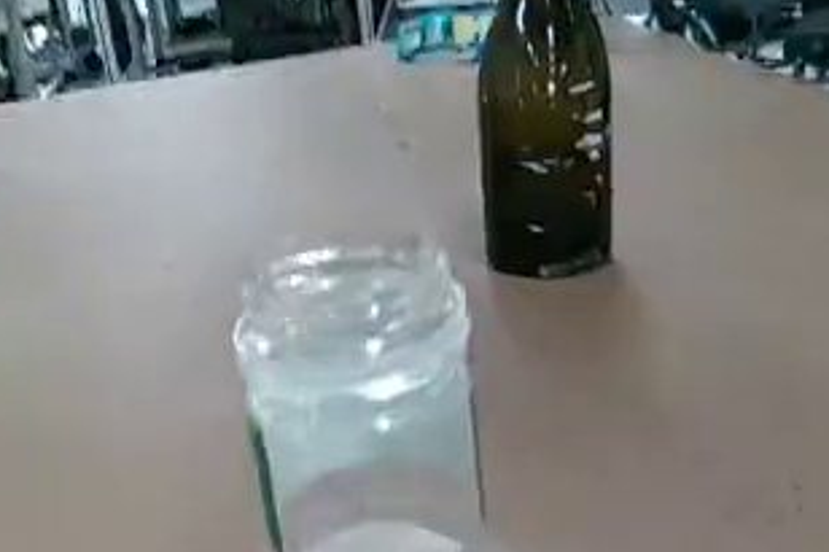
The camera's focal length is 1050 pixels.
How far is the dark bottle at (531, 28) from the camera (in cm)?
65.7
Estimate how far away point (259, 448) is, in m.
0.181
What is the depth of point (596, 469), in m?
0.482
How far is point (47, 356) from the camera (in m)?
0.701
